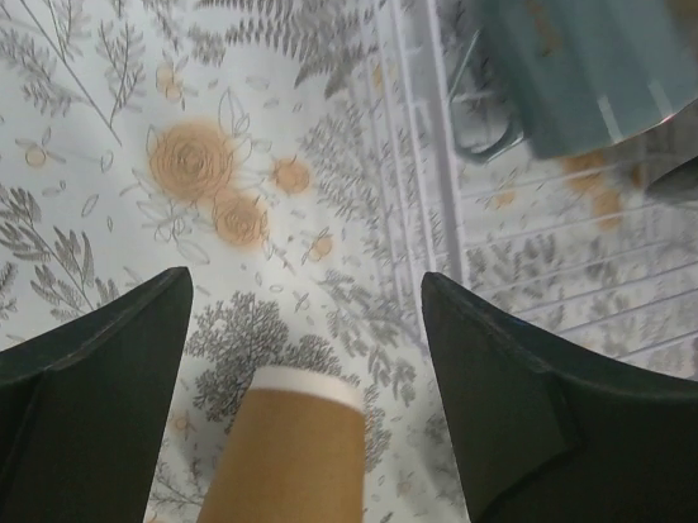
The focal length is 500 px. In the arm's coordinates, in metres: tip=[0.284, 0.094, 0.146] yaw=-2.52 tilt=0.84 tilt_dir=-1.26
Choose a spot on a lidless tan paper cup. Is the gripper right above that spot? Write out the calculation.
Lidless tan paper cup: pixel (291, 462)
Spot straight below the gripper: (229, 235)
Error right in the picture ≈ 0.012 m
Error up in the picture ≈ -0.093 m
Picture right, in the arm's axes = (cos(yaw), sin(yaw)) = (cos(-2.52), sin(-2.52)) = (-0.813, -0.582)
Picture up, in the arm's axes = (-sin(yaw), cos(yaw)) = (0.582, -0.813)
Move = error right · picture right + error up · picture up = 0.012 · (-0.813, -0.582) + (-0.093) · (0.582, -0.813) = (-0.064, 0.069) m
Goal = tip + move = (0.284, 0.094) + (-0.064, 0.069) = (0.220, 0.163) m
Length of the move = √((-0.064)² + 0.069²) = 0.094 m
Lined up (within 0.02 m)? 0.094 ≥ 0.02, so no
